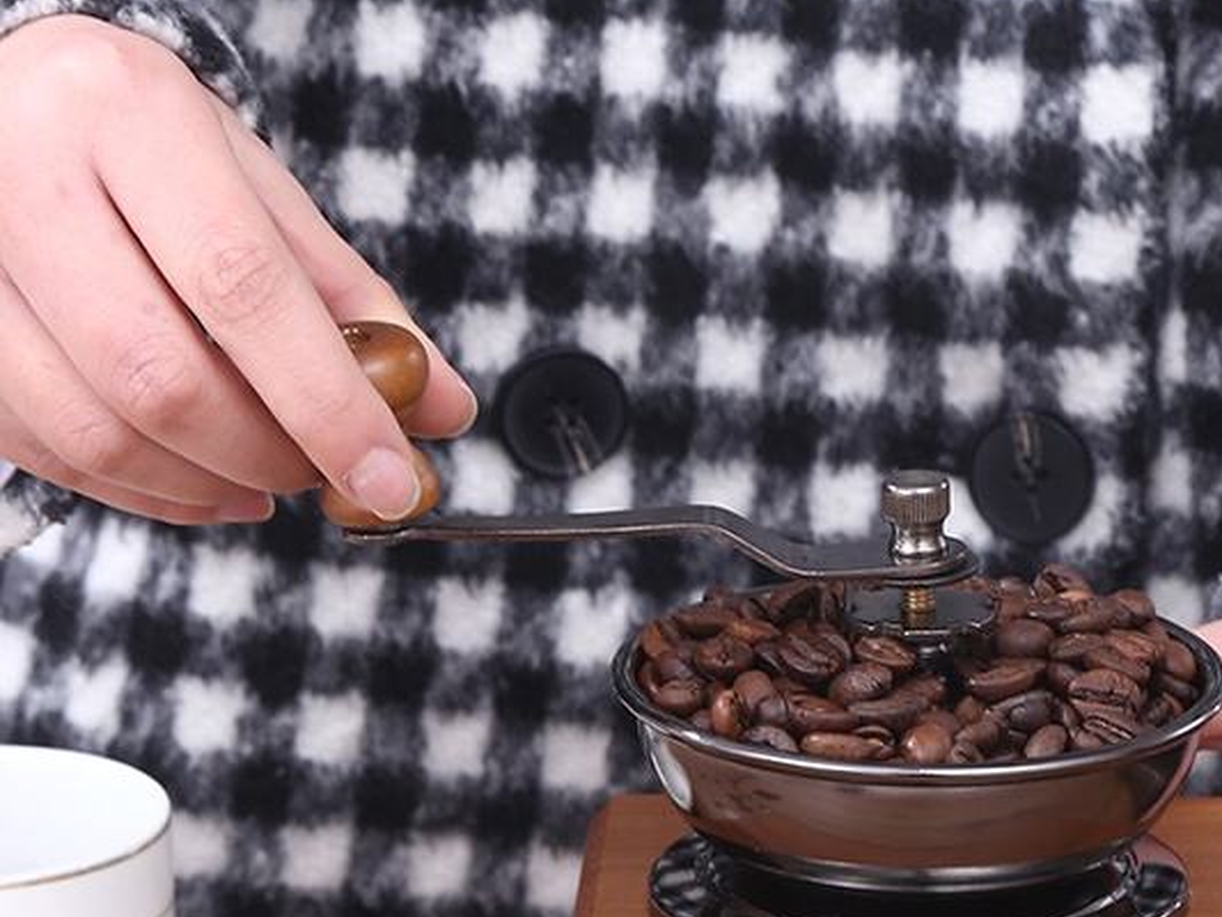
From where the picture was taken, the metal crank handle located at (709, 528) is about 80.9 centimetres away.
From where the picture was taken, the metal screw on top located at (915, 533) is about 80.4 centimetres away.
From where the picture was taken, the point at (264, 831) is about 105.9 centimetres away.
